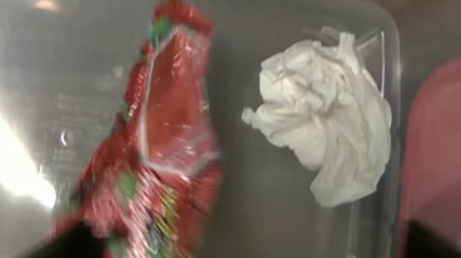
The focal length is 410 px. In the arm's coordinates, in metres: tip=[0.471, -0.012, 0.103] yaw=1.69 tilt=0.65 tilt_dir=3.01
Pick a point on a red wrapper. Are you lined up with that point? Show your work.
Red wrapper: pixel (146, 187)
Spot straight below the gripper: (210, 202)
Gap right in the image ≈ -0.027 m
Gap up in the image ≈ 0.010 m
Image right, in the arm's axes = (cos(yaw), sin(yaw)) = (cos(1.69), sin(1.69)) = (-0.119, 0.993)
Image up, in the arm's axes = (-sin(yaw), cos(yaw)) = (-0.993, -0.119)
Move = gap right × image right + gap up × image up = -0.027 × (-0.119, 0.993) + 0.010 × (-0.993, -0.119) = (-0.007, -0.028) m
New position = tip + move = (0.471, -0.012) + (-0.007, -0.028) = (0.464, -0.040) m
Distance to move = √((-0.007)² + (-0.028)²) = 0.029 m
Lined up (within 0.02 m)? 0.029 ≥ 0.02, so no
